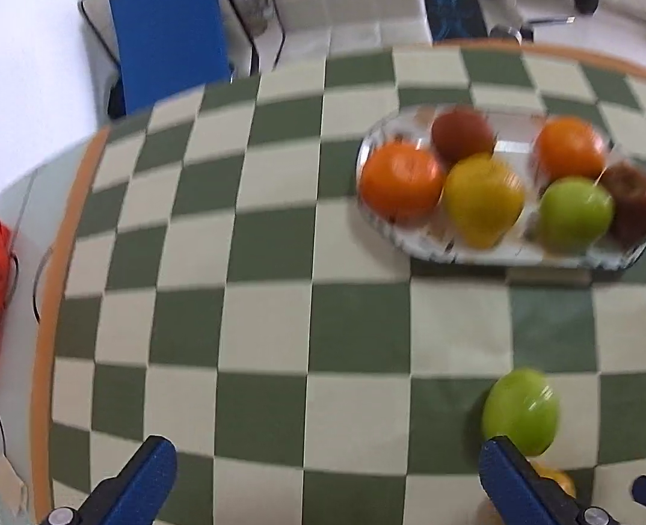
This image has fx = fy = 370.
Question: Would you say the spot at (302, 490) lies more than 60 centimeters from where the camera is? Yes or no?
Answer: no

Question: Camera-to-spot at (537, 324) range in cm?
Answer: 25

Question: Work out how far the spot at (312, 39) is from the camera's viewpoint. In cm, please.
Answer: 91

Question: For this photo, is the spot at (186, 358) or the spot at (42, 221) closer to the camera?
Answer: spot at (186, 358)

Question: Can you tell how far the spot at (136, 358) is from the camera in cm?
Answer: 32

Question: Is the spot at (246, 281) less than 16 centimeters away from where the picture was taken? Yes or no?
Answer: no

